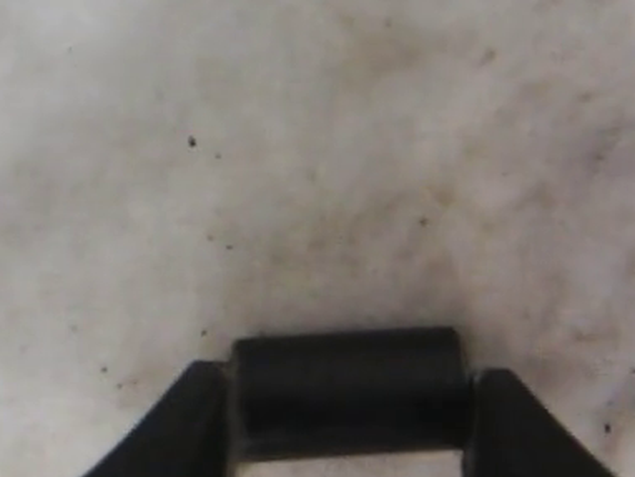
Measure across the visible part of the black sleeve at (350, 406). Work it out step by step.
True span ≈ 1.7 cm
Endpoints: (346, 333), (353, 454)
Span in pixels = √((353 - 346)² + (454 - 333)²) = 121 px
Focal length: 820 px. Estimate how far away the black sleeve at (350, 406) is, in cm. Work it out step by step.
Depth = focal length × true span / span in pixels = 820 × 1.7 / 121 = 11.5 cm
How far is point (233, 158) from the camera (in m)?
0.120
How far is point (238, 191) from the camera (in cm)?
12.1
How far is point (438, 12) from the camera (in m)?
0.117
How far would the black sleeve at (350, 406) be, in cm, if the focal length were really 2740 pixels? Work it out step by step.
Depth = focal length × true span / span in pixels = 2740 × 1.7 / 121 = 38.5 cm
